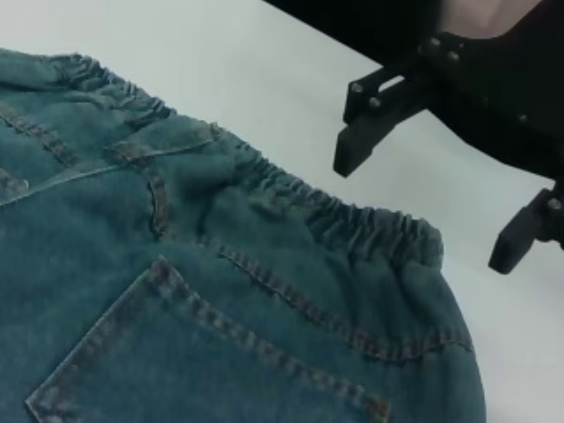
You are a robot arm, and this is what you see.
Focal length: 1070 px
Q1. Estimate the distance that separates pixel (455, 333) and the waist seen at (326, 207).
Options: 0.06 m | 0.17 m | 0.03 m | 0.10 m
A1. 0.10 m

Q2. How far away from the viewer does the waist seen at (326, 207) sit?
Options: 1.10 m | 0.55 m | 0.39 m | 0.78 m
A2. 0.55 m

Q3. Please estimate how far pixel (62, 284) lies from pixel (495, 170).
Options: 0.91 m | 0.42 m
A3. 0.42 m

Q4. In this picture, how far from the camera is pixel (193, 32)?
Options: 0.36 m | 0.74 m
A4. 0.74 m

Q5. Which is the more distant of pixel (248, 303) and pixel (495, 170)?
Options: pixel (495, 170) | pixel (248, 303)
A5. pixel (495, 170)

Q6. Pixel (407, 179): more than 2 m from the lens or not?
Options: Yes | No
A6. No

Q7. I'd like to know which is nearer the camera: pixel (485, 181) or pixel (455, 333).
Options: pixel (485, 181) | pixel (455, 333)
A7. pixel (455, 333)

